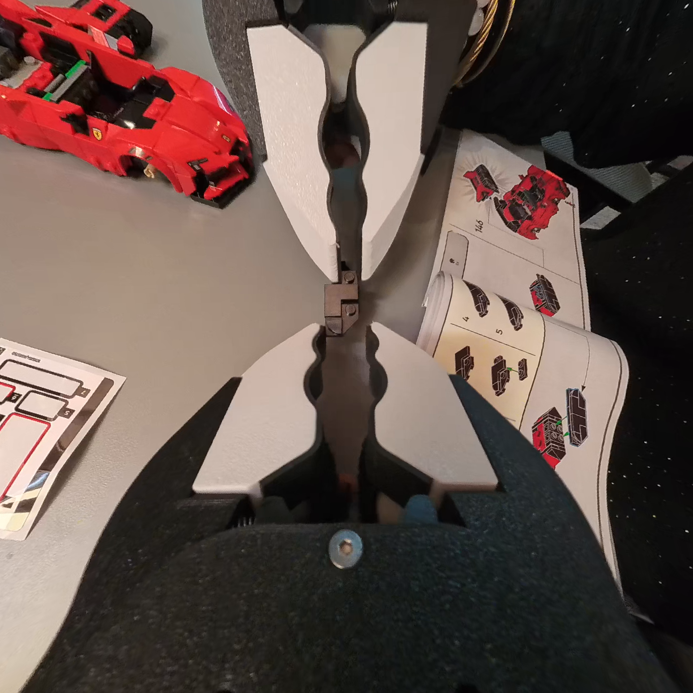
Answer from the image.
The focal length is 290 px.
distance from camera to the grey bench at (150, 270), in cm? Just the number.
15
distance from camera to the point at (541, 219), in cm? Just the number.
24
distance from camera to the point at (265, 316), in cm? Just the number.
16
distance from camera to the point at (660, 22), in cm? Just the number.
20
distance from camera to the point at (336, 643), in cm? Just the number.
4
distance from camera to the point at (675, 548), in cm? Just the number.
16
